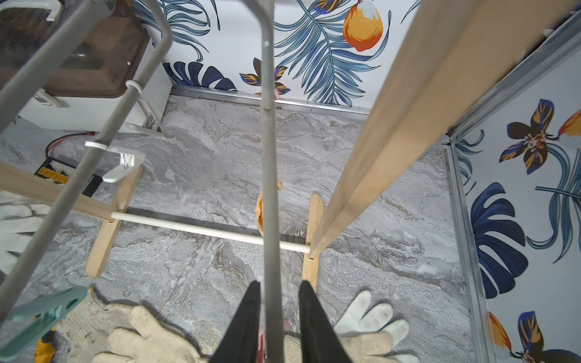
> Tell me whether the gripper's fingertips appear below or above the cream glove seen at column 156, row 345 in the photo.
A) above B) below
A
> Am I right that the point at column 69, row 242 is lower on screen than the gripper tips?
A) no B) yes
A
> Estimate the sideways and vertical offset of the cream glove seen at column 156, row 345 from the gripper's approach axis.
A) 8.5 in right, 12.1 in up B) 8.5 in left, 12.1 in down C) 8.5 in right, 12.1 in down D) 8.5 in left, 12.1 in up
B
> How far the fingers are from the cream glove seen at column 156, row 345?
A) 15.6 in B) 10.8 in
A
